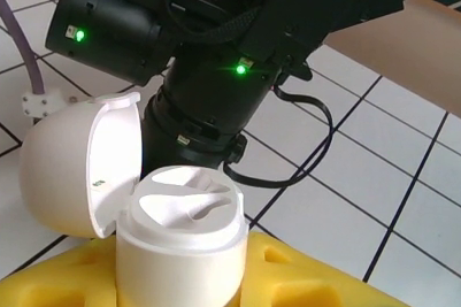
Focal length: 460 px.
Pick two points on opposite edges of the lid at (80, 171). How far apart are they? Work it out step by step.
Real size ~ 2.2 cm
Opposite edges: (80, 102), (80, 236)
Size in pixels = 236 - 102 = 134 px
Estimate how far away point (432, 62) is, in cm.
68.9
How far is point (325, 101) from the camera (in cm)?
58.9
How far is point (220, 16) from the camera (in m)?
0.217
